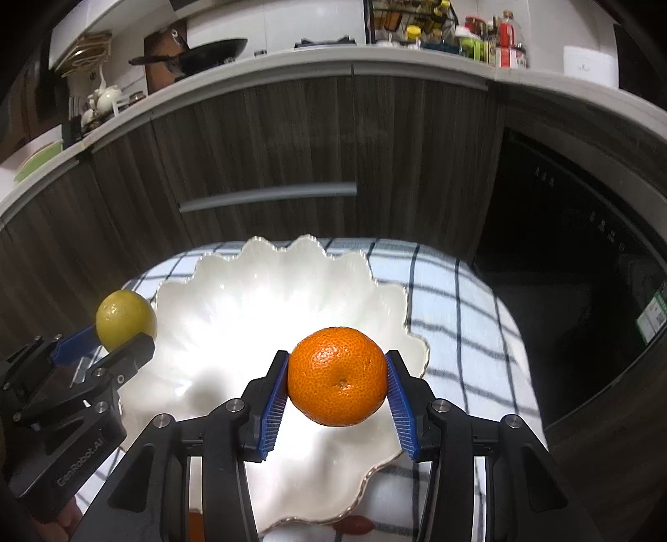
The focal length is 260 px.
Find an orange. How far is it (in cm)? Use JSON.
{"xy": [337, 369], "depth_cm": 9.7}
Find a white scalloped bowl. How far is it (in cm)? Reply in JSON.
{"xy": [223, 322], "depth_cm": 27.4}
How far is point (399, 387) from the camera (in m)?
0.09
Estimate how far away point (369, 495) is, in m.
0.15
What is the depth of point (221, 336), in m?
0.27
